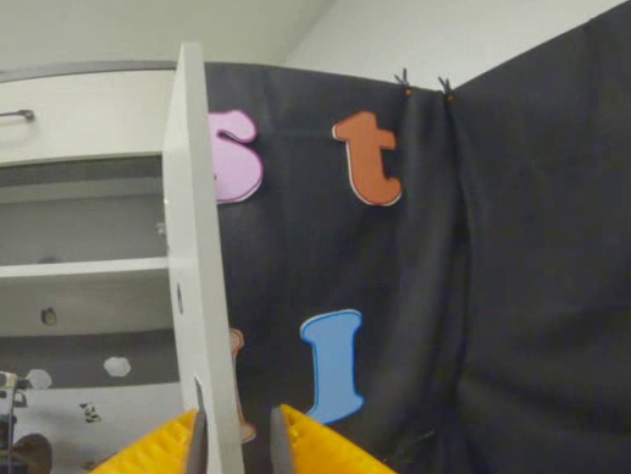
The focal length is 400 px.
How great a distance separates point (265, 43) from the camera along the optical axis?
2167mm

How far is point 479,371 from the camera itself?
35.57 inches

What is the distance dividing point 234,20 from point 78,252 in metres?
1.892

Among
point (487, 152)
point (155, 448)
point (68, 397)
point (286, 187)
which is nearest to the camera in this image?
point (155, 448)

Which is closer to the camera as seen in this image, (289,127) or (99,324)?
(99,324)

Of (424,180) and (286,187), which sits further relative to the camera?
(424,180)

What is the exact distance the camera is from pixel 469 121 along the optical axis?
102.9cm

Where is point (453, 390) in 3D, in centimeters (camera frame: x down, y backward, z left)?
(44.9, -93.6, -38.7)

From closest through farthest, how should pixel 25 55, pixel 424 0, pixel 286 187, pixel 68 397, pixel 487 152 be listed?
pixel 68 397 < pixel 286 187 < pixel 487 152 < pixel 424 0 < pixel 25 55

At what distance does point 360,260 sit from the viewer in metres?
0.862

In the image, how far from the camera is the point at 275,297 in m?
0.763

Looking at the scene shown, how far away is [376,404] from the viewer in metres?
0.834

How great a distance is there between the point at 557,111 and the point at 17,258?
123.7cm

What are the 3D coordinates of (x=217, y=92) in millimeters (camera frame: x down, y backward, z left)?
(-376, -819, 208)

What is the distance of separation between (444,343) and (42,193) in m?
0.953

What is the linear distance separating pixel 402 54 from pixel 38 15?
66.97 inches

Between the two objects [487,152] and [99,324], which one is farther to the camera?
[487,152]

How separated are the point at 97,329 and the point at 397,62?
58.92 inches

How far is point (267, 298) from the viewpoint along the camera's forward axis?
2.479ft

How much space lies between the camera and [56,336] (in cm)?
59.0

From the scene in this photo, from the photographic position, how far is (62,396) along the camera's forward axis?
0.569 meters

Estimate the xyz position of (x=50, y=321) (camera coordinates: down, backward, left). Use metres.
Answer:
(0.181, -0.591, 0.483)

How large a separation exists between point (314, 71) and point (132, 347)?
873mm
